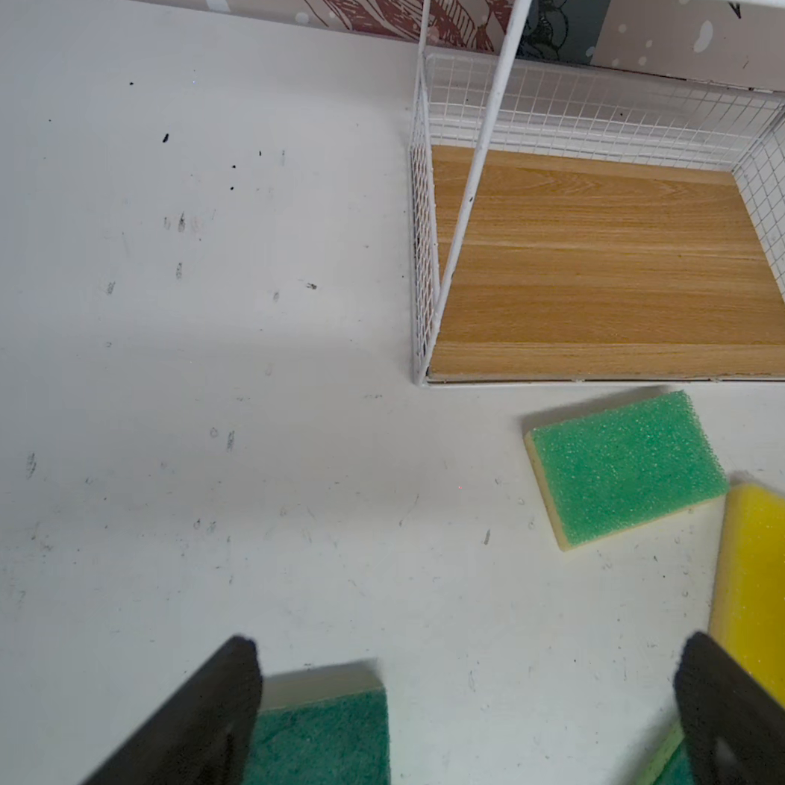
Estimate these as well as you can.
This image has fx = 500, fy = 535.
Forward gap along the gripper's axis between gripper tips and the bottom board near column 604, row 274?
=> 12.1in
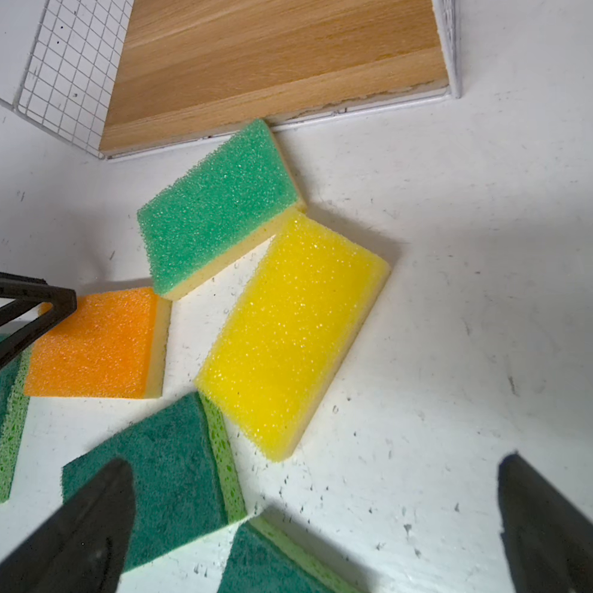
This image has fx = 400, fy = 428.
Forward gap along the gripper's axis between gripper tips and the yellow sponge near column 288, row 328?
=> 4.7in
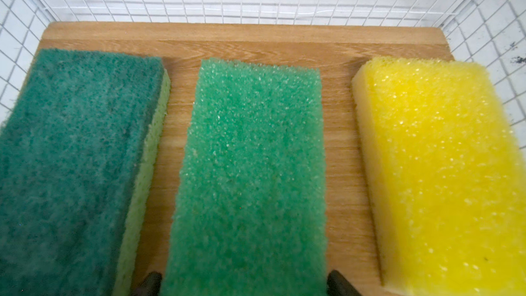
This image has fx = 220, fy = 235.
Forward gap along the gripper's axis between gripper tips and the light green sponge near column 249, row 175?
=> 1.0in
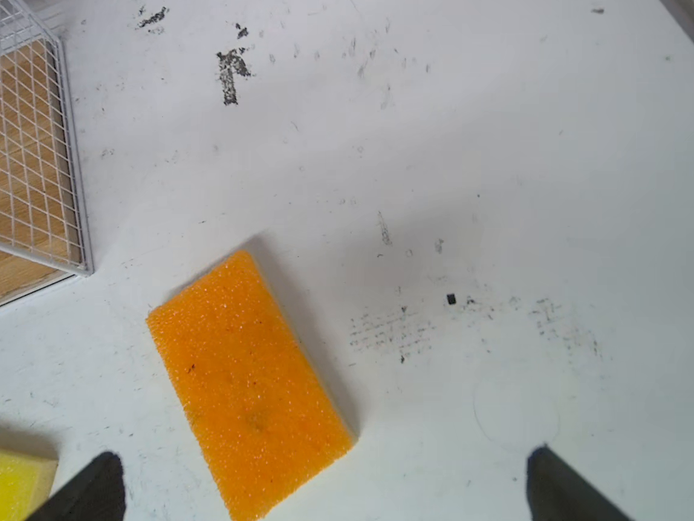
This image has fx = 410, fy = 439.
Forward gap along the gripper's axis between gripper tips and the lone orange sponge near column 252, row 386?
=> 3.8in
